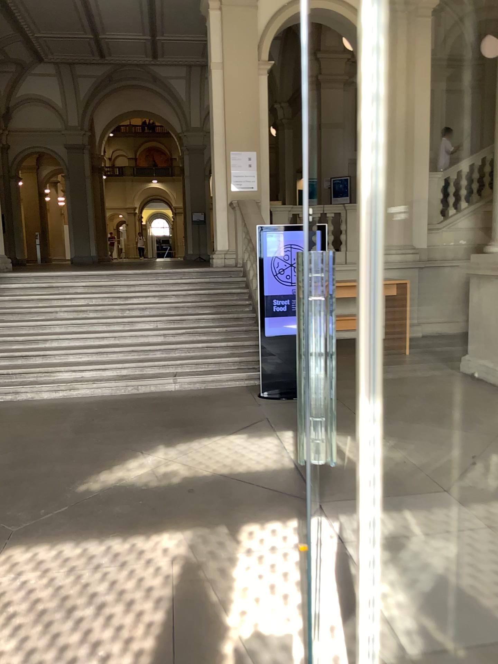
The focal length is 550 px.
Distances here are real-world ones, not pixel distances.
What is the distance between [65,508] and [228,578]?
1294mm

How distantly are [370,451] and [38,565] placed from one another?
1967mm

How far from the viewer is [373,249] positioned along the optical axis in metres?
1.60

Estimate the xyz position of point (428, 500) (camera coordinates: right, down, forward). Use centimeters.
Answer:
(110, 107, 335)

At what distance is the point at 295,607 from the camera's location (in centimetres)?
238

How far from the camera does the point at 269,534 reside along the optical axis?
3.01 metres

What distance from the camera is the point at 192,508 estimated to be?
3.35 meters

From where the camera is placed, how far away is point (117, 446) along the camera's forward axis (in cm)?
441

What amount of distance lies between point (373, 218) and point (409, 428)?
3436mm

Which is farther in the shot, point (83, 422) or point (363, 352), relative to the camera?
point (83, 422)

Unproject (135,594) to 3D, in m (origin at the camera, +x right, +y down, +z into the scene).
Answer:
(-0.51, 1.22, 2.50)

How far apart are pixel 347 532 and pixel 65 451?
2365 millimetres

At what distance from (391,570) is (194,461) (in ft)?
5.96

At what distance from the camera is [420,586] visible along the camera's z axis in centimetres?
252

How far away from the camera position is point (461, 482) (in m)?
3.56

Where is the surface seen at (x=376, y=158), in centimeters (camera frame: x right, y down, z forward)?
(37, -49, 161)

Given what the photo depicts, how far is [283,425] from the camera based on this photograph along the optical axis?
4.93 m

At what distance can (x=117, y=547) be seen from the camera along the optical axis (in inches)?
115

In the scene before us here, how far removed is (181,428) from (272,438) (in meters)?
0.83
